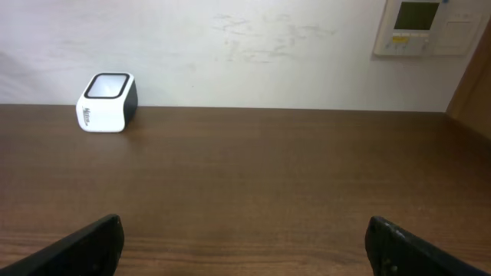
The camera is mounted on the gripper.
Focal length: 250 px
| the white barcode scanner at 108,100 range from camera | 47.7 cm |
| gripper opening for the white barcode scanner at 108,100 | 11.4 cm |
